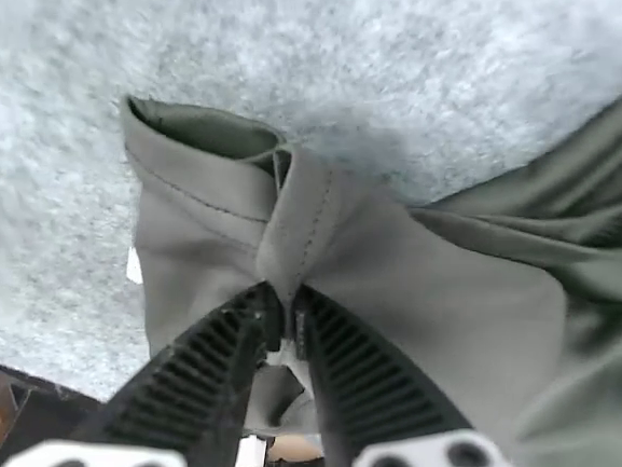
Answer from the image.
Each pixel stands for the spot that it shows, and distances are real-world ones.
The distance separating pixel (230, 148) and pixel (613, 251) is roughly 11.0 centimetres.
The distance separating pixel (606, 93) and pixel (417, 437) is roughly 10.0 centimetres.
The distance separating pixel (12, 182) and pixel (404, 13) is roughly 12.5 centimetres.
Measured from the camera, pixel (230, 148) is 13.3 centimetres away.
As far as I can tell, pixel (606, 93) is 12.5 centimetres from the camera.
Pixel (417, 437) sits 8.3 centimetres from the camera.
